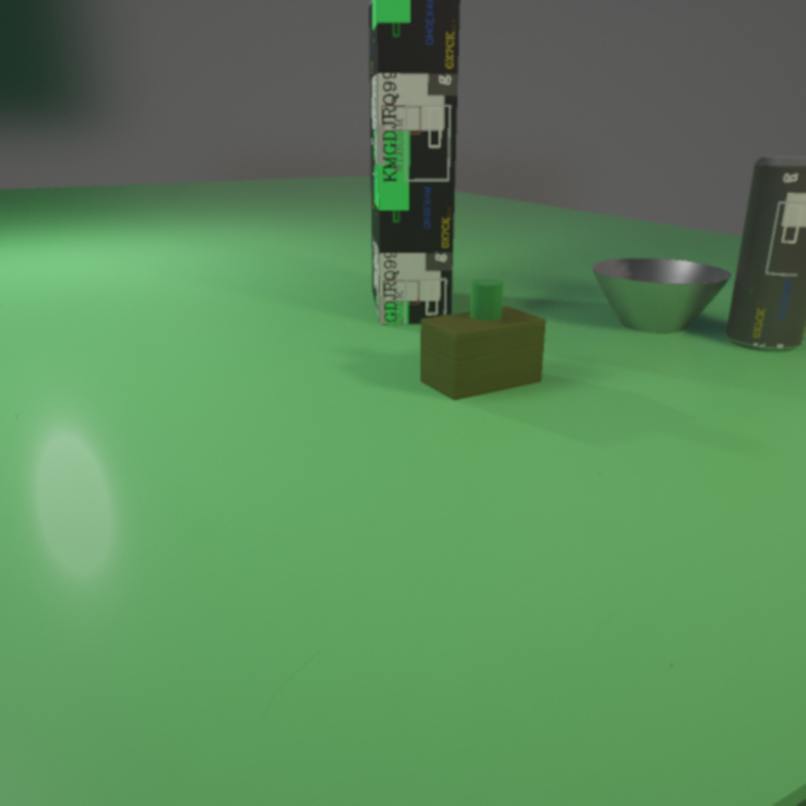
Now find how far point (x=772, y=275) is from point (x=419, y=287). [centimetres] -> 25.8 cm
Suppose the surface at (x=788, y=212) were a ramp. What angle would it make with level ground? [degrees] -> 90°
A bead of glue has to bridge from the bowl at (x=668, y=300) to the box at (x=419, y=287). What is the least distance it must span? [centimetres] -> 11.3 cm
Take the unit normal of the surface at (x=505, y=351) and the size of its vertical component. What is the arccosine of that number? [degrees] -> 90°
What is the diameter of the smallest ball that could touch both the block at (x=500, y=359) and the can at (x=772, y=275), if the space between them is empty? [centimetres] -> 17.7 cm
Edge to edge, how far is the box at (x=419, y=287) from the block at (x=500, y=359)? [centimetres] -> 11.2 cm
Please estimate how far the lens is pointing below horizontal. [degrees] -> 21°
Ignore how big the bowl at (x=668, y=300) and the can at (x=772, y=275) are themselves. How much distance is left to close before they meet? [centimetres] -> 0.5 cm
